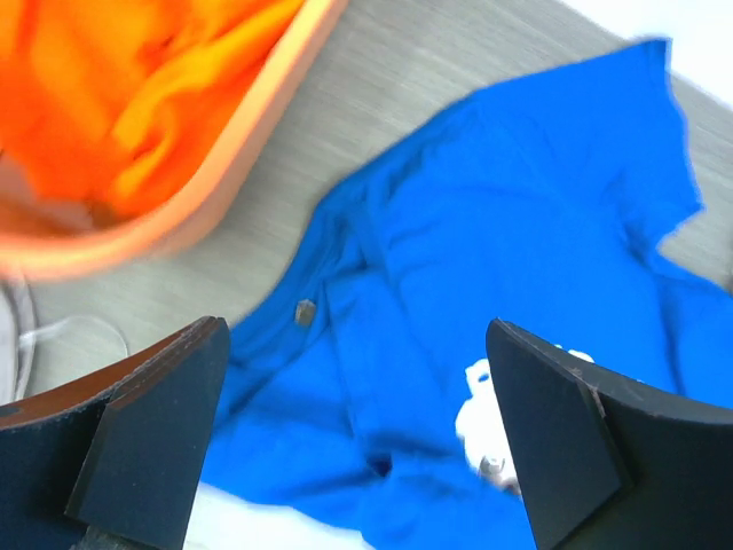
### depth of the blue shirt at pixel <481, 229>
[m] Reply in plain English.
The camera is separated from the blue shirt at pixel <481, 229> by 0.377 meters.

### What's the camera depth reading for pixel <108, 299>? [m] Reply in plain English.
The photo places pixel <108, 299> at a depth of 0.318 meters.

### Measure the blue shirt at pixel <481, 229> to pixel <537, 288>, straight line. [m] Reply in plain English.
The straight-line distance between the blue shirt at pixel <481, 229> and pixel <537, 288> is 0.071 meters.

### distance camera pixel <187, 32>
[m] Reply in plain English.
Relative to the camera, pixel <187, 32> sits at a depth of 0.197 meters.

### Can you estimate how far pixel <187, 32> is from pixel <596, 403>? [m] Reply in plain English.
The 3D distance between pixel <596, 403> and pixel <187, 32> comes to 0.213 meters.

### Which is nearer in depth, pixel <235, 125> or pixel <537, 288>? Reply in plain English.
Depth-wise, of pixel <235, 125> and pixel <537, 288>, the nearer is pixel <235, 125>.

